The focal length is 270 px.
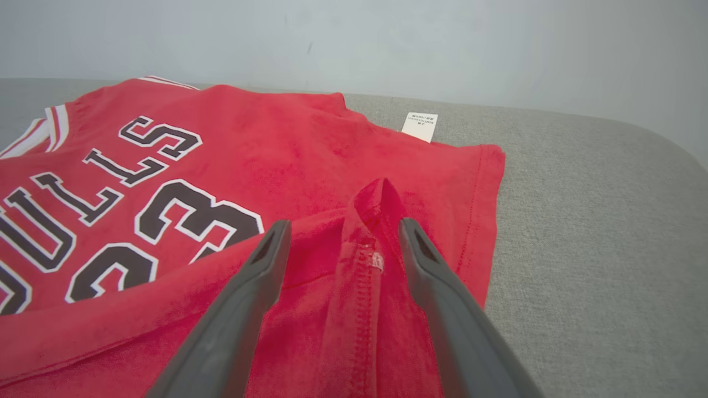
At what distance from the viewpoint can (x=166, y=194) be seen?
0.172m

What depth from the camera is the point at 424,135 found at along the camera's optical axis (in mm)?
225

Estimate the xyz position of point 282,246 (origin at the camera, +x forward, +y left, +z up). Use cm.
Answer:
(9.9, 2.6, -0.9)

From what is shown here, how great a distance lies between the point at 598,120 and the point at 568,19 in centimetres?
16.1

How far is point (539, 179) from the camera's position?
208 millimetres

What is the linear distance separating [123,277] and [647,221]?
1.107ft

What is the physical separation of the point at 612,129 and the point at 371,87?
1.046 ft

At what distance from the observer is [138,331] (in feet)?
0.401

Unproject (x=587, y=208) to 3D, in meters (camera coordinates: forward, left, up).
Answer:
(0.190, -0.166, 0.009)

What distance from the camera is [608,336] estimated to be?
0.443 feet

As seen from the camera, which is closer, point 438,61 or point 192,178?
point 192,178

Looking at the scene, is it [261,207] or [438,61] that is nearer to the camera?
[261,207]

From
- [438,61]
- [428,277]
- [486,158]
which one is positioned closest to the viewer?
[428,277]

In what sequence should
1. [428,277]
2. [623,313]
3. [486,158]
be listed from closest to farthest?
[428,277] → [623,313] → [486,158]

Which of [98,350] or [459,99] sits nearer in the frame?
[98,350]

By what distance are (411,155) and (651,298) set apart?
0.550ft

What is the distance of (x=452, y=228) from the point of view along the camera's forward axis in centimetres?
16.5

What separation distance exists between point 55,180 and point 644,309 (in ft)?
1.246

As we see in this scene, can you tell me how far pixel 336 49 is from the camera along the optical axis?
410 mm

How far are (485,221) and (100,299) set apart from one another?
8.59 inches

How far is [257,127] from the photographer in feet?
0.613

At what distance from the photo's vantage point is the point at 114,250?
154 millimetres

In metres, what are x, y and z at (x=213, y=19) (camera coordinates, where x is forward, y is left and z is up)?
(0.402, 0.217, 0.309)
